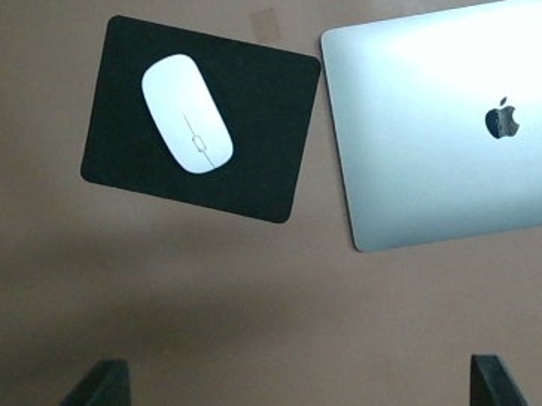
> Checking: how far is the point at (295, 64) from the point at (429, 382)? (Unit: cm)
33.4 centimetres
> how far between the point at (107, 394) and the point at (63, 286)
(Unit: cm)
48.5 centimetres
> What's the spatial distance between the point at (8, 211) and the point at (471, 314)? (Unit: cm)
46.1 centimetres
> From the camera, how far is the point at (429, 382)? (Unit: cm)
56.4 centimetres
> Estimate depth: the point at (471, 314). (Unit: cm)
54.7 centimetres
> How far does the camera sit from the point at (107, 394)? (Unit: cm)
14.6 centimetres
> Looking at this photo, what's the depth of the point at (445, 15)? (Unit: cm)
49.9 centimetres
